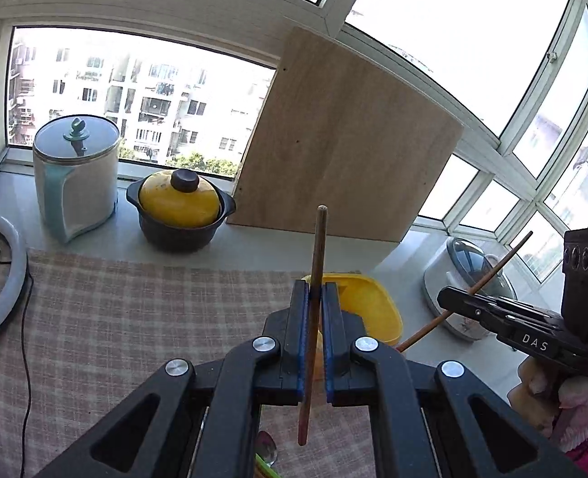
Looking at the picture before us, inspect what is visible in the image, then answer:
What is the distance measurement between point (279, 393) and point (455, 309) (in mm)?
186

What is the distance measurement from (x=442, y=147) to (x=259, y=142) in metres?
0.506

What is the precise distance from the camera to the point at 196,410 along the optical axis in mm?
65

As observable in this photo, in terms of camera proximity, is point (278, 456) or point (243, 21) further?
point (243, 21)

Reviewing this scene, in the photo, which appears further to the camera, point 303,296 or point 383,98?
point 383,98

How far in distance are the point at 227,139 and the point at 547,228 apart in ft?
6.047

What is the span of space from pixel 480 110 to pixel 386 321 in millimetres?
850

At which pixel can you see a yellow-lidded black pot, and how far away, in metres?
(180, 208), 0.421 metres

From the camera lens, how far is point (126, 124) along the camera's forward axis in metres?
0.487

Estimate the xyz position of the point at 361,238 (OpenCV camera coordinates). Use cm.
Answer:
(18.8, 0.0, 76.6)

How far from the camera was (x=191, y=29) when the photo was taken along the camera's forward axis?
0.345 metres

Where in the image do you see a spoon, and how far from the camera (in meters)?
(266, 447), 0.279 meters

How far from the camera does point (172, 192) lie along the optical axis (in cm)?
42.2

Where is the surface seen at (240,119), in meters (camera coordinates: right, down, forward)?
(-0.122, -0.263, 0.571)

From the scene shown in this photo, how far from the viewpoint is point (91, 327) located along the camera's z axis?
0.976 ft

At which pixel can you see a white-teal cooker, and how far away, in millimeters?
[76, 177], 308 millimeters

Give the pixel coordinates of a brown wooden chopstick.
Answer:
(318, 259)

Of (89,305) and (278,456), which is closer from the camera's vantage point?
(278,456)

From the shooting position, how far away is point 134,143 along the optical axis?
524 mm

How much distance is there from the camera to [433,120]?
0.593 meters

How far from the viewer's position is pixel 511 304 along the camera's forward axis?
0.650 ft
